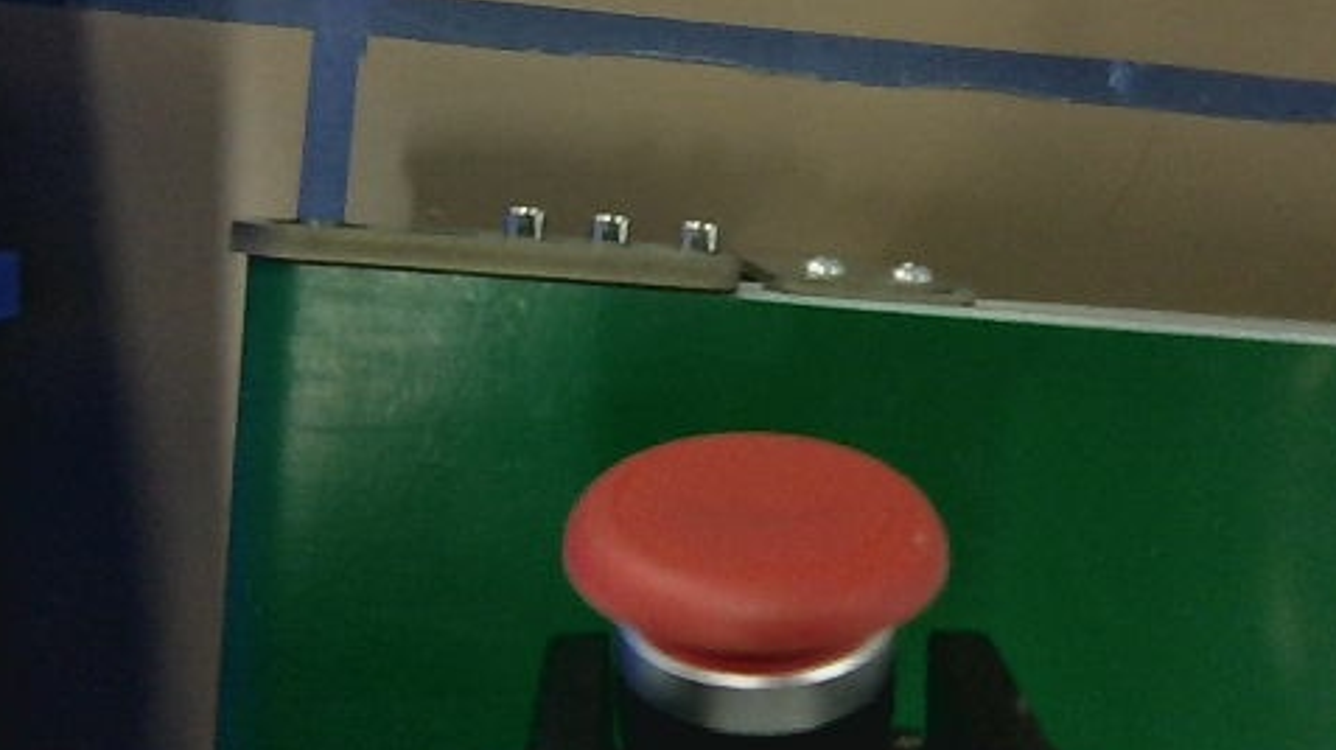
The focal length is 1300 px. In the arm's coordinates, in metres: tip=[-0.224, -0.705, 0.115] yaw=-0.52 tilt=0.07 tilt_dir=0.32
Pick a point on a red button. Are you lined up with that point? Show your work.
Red button: pixel (754, 552)
Going straight down, the gripper lands at: (766, 712)
Gap right in the image: about -0.003 m
Gap up in the image: about 0.025 m
Image right, in the arm's axes = (cos(yaw), sin(yaw)) = (cos(-0.52), sin(-0.52)) = (0.868, -0.497)
Image up, in the arm's axes = (-sin(yaw), cos(yaw)) = (0.497, 0.868)
Move = gap right * image right + gap up * image up = -0.003 * (0.868, -0.497) + 0.025 * (0.497, 0.868) = (0.010, 0.023) m
Goal = tip + move = (-0.224, -0.705) + (0.010, 0.023) = (-0.214, -0.682) m
Distance to move = sqrt(0.010^2 + 0.023^2) = 0.025 m
Lined up (within 0.02 m)? 0.025 >= 0.02, so no
